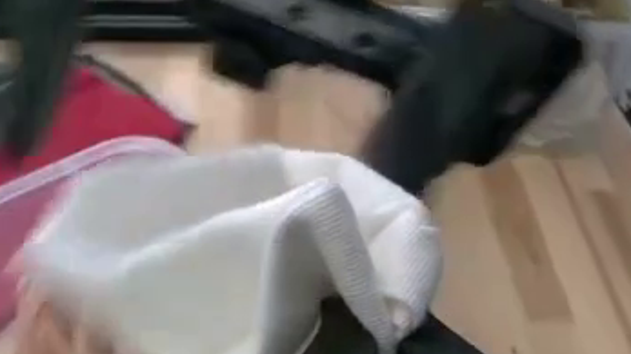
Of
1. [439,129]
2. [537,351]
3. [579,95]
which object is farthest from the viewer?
[579,95]

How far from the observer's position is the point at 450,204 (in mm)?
521

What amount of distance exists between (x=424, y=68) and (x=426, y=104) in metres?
0.01

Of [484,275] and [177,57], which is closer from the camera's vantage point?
[484,275]

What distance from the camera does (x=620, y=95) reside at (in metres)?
0.64

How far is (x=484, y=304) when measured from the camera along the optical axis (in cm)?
44.7

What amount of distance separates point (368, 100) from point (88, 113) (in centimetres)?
27.3

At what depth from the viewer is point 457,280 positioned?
0.46 meters

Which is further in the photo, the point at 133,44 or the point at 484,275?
the point at 133,44

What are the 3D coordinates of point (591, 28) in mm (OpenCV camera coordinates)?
(234, -125, 505)

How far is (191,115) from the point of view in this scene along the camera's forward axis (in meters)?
0.59

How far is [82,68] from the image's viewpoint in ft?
1.86

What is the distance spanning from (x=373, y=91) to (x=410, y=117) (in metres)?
0.47

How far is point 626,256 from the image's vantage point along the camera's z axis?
0.49 meters

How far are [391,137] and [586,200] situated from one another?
16.93 inches

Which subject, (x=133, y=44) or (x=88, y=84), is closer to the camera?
(x=88, y=84)

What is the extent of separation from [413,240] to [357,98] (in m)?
0.52

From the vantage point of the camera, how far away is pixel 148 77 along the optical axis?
0.63 meters

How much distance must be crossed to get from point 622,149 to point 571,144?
0.05 metres

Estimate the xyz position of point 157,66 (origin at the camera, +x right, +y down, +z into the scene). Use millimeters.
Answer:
(-168, -117, 639)

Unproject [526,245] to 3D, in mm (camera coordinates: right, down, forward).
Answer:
(178, 59, 492)

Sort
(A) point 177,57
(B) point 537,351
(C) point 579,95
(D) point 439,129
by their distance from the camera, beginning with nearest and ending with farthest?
(D) point 439,129 < (B) point 537,351 < (C) point 579,95 < (A) point 177,57

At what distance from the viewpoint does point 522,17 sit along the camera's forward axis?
6.57 inches
